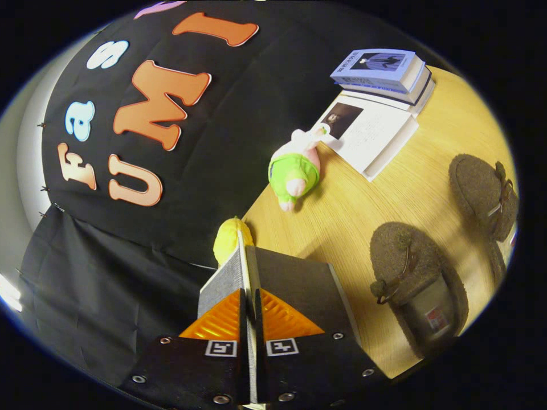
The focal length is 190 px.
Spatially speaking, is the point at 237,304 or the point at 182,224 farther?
the point at 182,224

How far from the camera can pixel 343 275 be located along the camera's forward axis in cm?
27.3

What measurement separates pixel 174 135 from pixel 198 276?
0.97m

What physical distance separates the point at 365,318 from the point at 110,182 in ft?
3.64

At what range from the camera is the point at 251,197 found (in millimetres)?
840

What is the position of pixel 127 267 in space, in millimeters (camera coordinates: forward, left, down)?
(802, 859, 431)

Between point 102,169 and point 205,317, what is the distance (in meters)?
0.99

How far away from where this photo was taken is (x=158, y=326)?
2.290ft

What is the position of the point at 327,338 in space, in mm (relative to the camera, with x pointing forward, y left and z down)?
(67, -31, 75)

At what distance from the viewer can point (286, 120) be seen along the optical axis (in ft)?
1.99

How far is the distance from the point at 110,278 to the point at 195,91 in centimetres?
118.8

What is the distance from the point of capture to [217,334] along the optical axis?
7.4cm

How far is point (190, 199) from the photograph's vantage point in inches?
32.01

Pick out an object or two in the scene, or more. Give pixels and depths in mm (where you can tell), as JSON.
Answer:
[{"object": "storage box lid", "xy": [249, 273]}, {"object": "wooden counter", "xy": [363, 199], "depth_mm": 308}]

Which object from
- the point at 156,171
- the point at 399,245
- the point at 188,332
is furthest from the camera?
the point at 156,171

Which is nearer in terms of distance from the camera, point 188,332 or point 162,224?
point 188,332

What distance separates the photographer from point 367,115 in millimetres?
311

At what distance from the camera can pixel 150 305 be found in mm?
757
